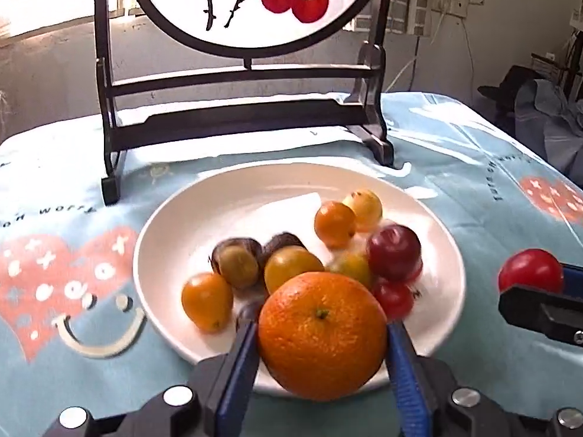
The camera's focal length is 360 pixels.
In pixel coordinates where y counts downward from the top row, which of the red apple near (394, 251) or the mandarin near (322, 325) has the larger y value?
The mandarin
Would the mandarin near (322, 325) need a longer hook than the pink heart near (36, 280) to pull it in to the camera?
No
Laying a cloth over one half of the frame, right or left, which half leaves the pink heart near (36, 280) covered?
Left
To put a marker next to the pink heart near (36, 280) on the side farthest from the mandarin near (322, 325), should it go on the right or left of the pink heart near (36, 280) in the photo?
Left
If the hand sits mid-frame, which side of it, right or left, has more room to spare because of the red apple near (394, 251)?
Left
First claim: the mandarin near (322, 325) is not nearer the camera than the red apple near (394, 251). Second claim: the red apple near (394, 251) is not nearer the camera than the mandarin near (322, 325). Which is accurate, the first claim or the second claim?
The second claim
